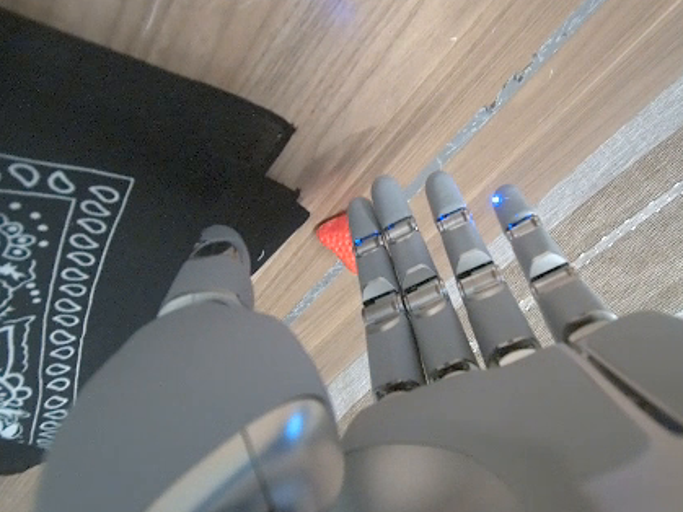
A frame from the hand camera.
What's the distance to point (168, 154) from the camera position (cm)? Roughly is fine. 16 centimetres.
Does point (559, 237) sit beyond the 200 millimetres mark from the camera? Yes
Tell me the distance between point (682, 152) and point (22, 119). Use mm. The distance is about 559 millimetres.
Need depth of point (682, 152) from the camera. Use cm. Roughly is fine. Roughly 38 centimetres.
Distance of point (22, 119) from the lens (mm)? Depth: 127 millimetres.
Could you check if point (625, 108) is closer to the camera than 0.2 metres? No
